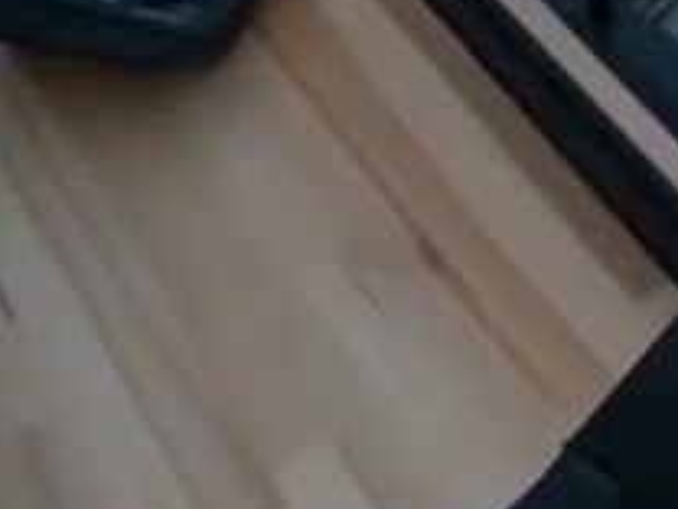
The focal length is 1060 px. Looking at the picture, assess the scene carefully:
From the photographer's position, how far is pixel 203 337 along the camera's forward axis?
41.6 centimetres

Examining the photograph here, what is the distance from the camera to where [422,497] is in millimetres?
370

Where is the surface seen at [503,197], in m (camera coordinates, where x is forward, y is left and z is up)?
(0.418, -0.065, 0.022)

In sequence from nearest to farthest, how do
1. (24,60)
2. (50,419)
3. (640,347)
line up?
(640,347) → (50,419) → (24,60)

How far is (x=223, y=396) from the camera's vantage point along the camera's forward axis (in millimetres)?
404

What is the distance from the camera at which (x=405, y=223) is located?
1.383 ft

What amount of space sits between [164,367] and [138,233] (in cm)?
5.9

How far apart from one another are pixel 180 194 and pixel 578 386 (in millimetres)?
177

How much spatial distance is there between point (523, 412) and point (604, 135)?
0.366ft

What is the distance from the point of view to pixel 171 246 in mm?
439

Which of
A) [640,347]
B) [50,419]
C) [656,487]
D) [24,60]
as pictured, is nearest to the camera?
[656,487]

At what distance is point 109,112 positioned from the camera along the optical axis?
1.561 feet

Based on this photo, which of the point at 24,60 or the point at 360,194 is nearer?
the point at 360,194

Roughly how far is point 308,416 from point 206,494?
41 millimetres

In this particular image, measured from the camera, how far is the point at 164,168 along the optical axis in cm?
45.7

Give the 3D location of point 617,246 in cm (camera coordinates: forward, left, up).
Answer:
(39.7, -10.5, 0.2)

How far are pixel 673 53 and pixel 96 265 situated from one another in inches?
22.54

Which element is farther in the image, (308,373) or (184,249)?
(184,249)

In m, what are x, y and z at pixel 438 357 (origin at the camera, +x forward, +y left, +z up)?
(0.392, -0.037, -0.037)

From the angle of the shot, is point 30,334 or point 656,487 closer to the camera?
point 656,487

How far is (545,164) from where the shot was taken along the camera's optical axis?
16.52 inches

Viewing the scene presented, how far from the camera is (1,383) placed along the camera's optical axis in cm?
42.6

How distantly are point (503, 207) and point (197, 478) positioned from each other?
0.145m
